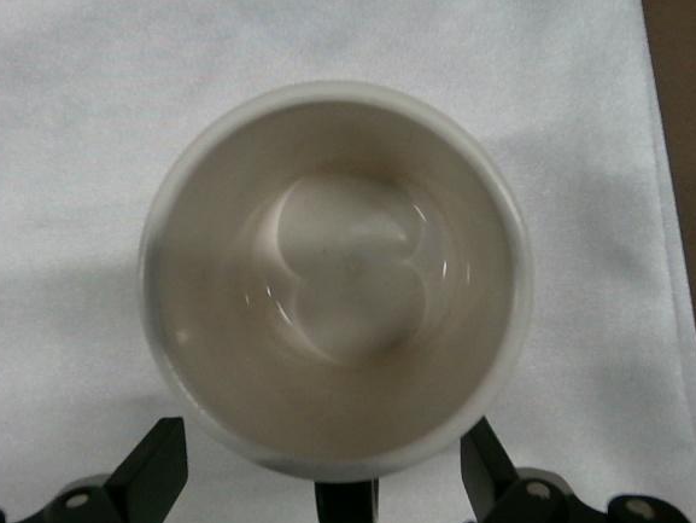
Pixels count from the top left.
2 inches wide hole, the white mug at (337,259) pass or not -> nope
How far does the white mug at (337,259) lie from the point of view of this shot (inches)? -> about 7.7 inches
